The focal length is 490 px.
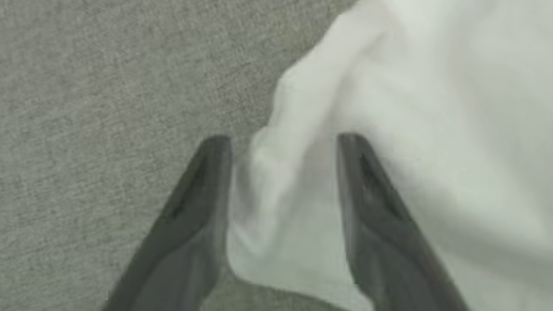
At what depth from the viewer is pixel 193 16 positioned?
0.132 metres

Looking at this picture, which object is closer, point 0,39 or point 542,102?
point 542,102

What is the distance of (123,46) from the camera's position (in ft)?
0.447

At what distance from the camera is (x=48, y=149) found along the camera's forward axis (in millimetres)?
141

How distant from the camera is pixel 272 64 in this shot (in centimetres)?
12.6

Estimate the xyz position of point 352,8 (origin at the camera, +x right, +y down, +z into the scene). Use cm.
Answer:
(1.9, -3.8, 12.1)

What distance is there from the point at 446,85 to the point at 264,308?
7.2 cm

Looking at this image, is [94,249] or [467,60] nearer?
[467,60]

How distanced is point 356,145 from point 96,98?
0.254 ft

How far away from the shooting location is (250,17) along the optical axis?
0.421 ft

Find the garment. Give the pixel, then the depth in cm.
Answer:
[524,153], 11.2 cm

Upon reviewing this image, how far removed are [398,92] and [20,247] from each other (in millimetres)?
117

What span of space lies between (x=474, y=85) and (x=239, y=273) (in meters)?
0.074

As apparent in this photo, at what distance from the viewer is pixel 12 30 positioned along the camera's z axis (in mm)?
145

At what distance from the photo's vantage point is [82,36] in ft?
0.457

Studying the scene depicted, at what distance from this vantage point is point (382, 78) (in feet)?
0.387

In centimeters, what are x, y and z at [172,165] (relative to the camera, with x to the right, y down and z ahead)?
(-2.8, 0.3, 13.2)

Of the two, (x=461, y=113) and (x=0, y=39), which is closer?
(x=461, y=113)
